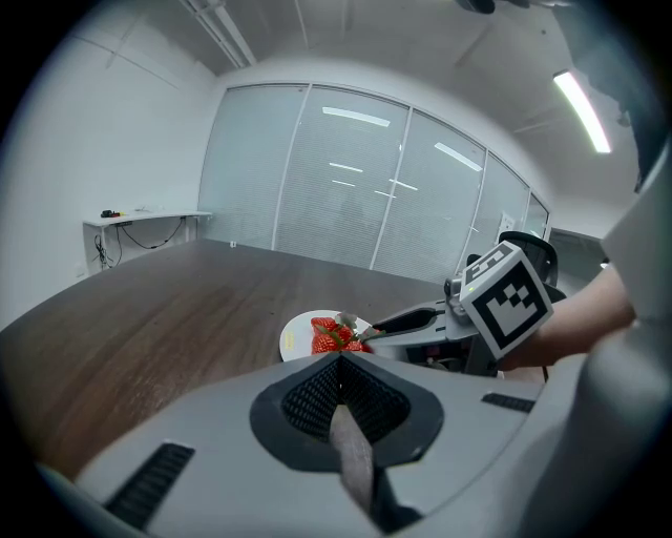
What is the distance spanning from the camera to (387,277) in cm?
60.5

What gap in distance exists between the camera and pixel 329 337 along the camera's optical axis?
0.595 ft

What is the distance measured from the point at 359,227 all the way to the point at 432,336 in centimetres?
152.9

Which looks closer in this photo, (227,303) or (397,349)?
(397,349)

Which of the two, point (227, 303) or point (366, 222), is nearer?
point (227, 303)

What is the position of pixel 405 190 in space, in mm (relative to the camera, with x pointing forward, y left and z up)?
(1438, -680, 812)

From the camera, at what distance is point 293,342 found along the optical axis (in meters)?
0.194

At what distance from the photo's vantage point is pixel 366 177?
55.58 inches

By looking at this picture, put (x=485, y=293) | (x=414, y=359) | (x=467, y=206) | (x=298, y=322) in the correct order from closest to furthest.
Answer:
(x=485, y=293), (x=414, y=359), (x=298, y=322), (x=467, y=206)

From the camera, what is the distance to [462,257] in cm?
162.9

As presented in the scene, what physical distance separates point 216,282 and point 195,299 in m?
0.078

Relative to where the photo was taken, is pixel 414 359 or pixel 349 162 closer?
pixel 414 359

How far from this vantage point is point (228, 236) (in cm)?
160.3

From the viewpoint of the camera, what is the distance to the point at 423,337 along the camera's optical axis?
140 millimetres

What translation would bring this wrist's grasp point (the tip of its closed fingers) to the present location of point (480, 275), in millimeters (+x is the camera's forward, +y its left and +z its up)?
(1, -115, 49)

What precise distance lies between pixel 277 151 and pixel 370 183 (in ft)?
3.263

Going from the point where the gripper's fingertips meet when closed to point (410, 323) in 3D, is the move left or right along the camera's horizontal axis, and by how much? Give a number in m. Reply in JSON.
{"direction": "right", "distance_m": 0.092}

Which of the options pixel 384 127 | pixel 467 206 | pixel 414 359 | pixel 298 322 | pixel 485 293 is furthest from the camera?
pixel 467 206

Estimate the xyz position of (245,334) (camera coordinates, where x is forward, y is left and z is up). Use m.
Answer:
(0.191, 0.129, -0.088)

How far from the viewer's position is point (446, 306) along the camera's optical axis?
0.170 meters

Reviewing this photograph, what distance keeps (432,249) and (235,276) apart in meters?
1.835

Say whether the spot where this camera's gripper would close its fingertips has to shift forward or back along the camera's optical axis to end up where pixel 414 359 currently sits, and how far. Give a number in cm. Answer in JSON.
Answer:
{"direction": "forward", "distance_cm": 3.4}

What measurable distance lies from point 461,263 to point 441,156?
125.3cm

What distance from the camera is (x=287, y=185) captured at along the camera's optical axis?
1.444 meters

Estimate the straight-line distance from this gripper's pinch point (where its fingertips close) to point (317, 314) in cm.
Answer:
15.6

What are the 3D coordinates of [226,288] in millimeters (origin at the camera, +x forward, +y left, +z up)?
(278, 225, -36)

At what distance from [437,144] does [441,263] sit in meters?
1.331
